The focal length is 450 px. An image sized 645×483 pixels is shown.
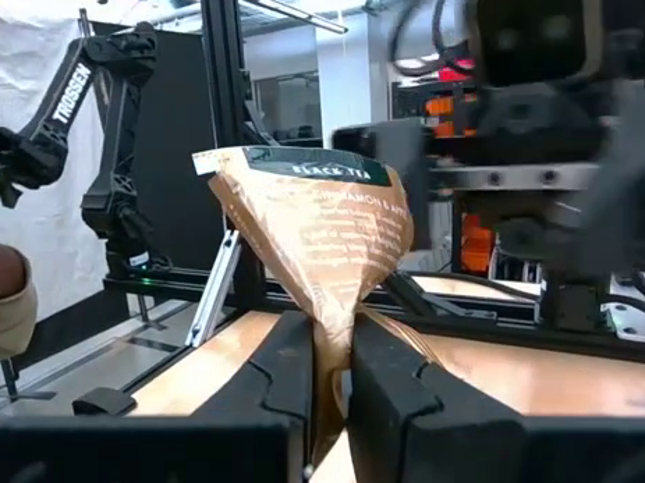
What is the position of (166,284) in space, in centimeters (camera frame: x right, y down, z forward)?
(-23.0, 6.3, 64.0)

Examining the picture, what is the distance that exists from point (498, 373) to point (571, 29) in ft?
1.000

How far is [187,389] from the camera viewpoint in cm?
40.3

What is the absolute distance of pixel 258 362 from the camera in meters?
0.074

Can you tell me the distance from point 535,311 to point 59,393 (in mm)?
2003

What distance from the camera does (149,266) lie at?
678mm

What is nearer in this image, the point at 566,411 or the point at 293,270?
the point at 293,270

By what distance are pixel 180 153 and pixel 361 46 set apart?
9.544ft

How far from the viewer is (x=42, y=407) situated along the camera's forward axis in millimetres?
1727

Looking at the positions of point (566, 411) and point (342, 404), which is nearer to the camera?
point (342, 404)

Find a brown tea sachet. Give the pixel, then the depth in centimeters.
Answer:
[316,223], 10.1 centimeters

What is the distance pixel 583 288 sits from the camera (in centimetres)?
43.1

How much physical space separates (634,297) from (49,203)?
7.112 ft

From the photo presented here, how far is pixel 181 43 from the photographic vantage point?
246.0 cm

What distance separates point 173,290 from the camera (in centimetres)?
63.0

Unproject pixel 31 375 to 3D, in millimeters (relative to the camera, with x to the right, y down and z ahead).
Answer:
(-1333, 613, 1915)

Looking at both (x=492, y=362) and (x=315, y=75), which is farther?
(x=315, y=75)

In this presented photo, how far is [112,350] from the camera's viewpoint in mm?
2214
